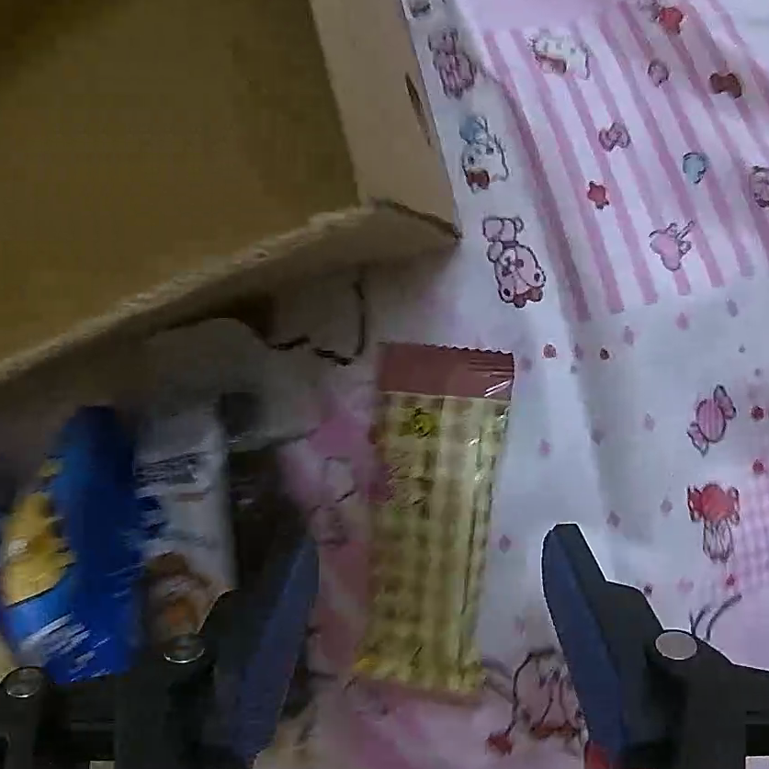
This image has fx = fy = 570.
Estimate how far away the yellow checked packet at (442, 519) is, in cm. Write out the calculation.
Real size ≈ 3.0 cm
Opposite edges: (373, 512), (488, 524)
Apparent size = √((488 - 373)² + (524 - 512)²) = 116 px
Depth = focal length × real size / apparent size = 570 × 3.0 / 116 = 14.7 cm
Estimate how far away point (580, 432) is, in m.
0.148
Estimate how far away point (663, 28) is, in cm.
13.9
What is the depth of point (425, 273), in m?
0.164
